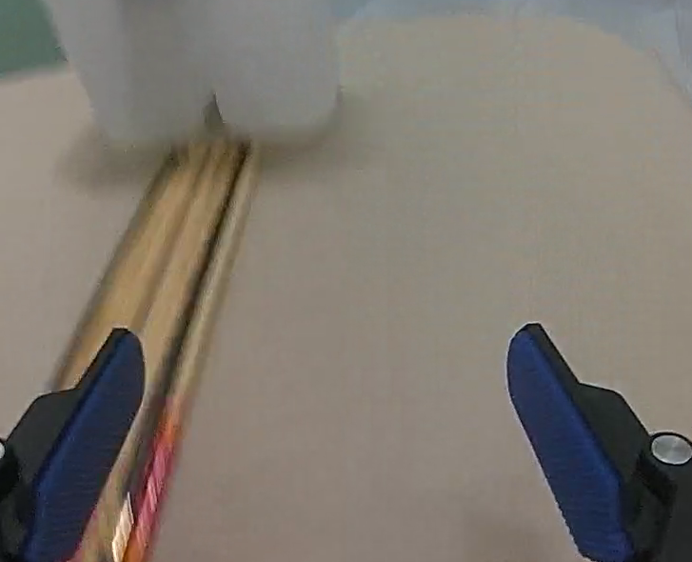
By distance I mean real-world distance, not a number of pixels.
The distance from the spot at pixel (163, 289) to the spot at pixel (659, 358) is 0.193 m.
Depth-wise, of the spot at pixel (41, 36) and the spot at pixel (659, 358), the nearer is the spot at pixel (659, 358).
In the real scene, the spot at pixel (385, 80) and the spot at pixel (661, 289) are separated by 0.203 m, point to point.
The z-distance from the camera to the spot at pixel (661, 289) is 0.202 m.
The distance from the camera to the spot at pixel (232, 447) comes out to 0.187 m.
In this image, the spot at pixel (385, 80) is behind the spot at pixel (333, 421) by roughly 0.140 m.
